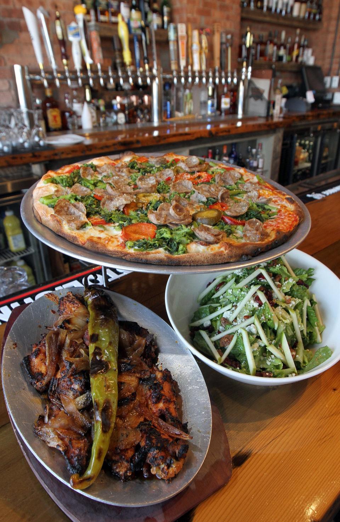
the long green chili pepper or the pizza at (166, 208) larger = The pizza
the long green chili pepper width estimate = 1.1 inches
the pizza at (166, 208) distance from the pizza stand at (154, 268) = 6.9 inches
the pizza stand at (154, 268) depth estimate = 21.6 inches
